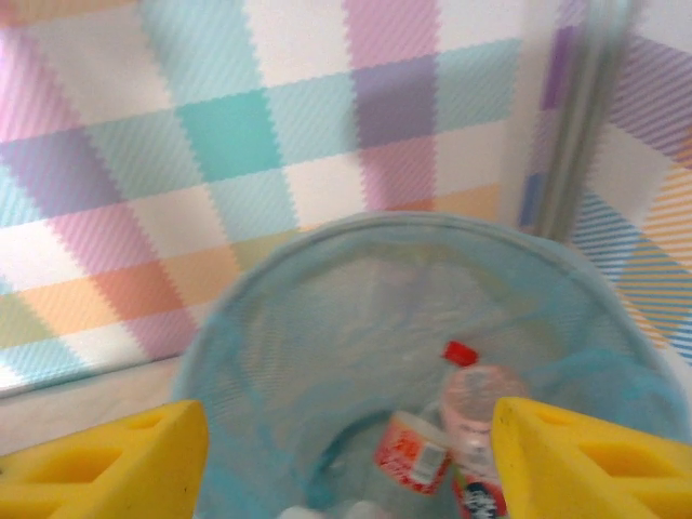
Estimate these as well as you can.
Query: If my eyes are on the pink bottle at (476, 403) and I'm where the camera is, should I glance right or left to spot the translucent blue liner at (323, 324)?
Result: Left
Query: For someone standing across from the camera and looking straight back at it, is the pink bottle at (476, 403) to the left or right of the translucent blue liner at (323, 324)?
Result: Left
